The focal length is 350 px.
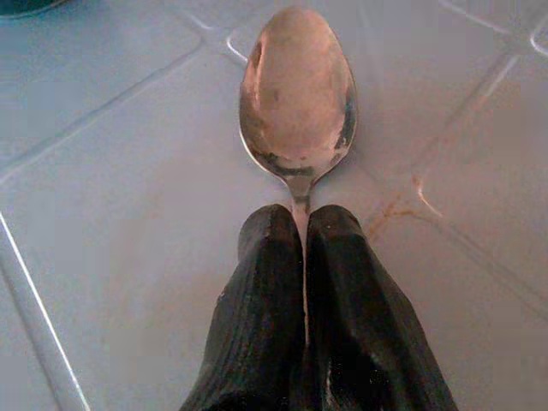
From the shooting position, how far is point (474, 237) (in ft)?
0.354

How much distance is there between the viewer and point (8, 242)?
0.104 metres

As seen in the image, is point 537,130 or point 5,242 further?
point 537,130

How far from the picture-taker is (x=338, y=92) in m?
0.115

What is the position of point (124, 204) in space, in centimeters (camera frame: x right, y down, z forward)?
(-4.8, 0.1, 11.1)

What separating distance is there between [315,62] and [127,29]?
0.094m

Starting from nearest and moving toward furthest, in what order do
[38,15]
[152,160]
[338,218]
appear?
[338,218] < [152,160] < [38,15]

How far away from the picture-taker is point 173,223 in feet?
0.353

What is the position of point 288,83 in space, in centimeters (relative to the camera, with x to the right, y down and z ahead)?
(0.5, -3.9, 11.4)

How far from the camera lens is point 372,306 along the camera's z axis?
0.060m

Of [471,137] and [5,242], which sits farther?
[471,137]

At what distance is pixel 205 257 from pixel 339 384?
5.3 centimetres

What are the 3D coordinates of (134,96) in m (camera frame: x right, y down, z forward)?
(-0.054, -0.040, 0.133)

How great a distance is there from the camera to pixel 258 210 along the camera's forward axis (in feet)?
0.345

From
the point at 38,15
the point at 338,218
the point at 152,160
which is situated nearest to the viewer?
the point at 338,218

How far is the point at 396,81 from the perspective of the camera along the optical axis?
0.460ft

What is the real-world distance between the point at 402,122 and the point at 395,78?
0.078ft

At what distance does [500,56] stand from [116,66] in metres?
0.164

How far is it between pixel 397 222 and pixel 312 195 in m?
0.029

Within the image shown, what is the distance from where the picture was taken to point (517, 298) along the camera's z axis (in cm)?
9.8

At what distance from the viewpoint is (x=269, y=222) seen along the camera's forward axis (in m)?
0.085

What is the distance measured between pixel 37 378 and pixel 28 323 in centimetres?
1.5

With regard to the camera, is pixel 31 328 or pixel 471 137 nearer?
pixel 31 328
